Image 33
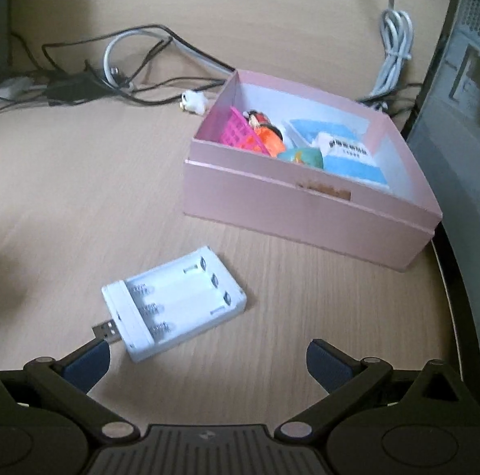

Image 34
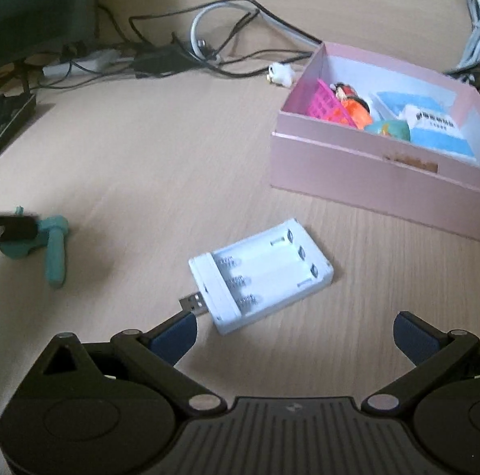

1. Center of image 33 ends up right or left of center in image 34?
Right
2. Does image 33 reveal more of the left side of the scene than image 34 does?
No
